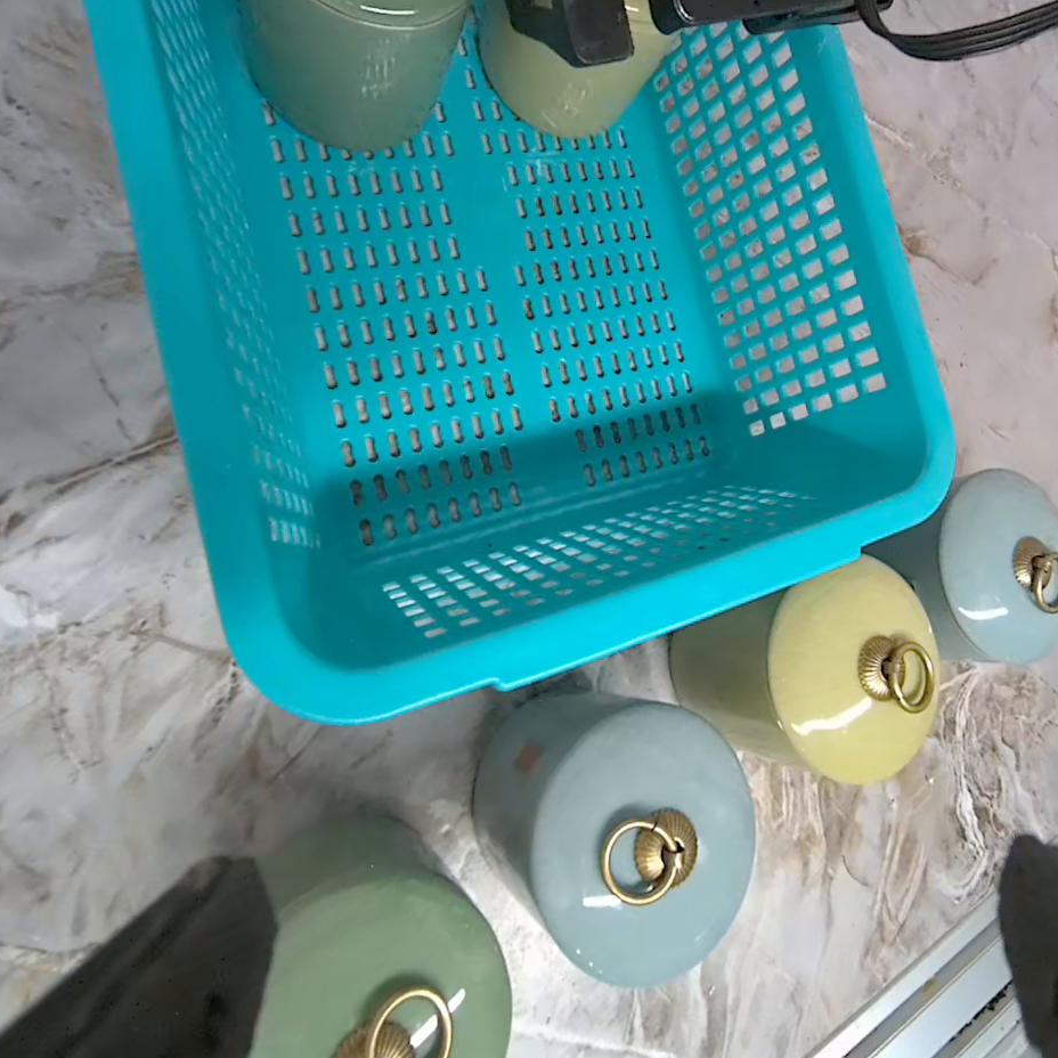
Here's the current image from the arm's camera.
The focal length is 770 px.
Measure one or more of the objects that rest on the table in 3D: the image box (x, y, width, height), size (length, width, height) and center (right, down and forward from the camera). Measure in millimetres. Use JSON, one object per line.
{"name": "blue ceramic jar", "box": [473, 691, 283, 297], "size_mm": [78, 75, 99], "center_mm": [24, 92, 288]}

